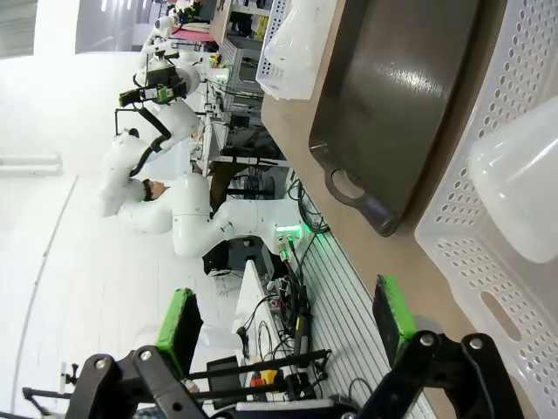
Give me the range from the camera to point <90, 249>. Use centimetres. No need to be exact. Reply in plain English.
Point <90, 249> has a depth from the camera of 310cm.
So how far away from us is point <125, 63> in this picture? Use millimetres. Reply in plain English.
The range from the camera to point <125, 63> is 3557mm.
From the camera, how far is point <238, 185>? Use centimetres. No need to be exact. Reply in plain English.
The camera sees point <238, 185> at a depth of 372cm.
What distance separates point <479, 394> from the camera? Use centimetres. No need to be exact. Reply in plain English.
Point <479, 394> has a depth from the camera of 7cm.
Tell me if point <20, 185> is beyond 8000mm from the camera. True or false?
false
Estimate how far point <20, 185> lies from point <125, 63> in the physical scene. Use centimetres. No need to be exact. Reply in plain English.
The real-world distance between point <125, 63> and point <20, 185> is approximately 233cm.
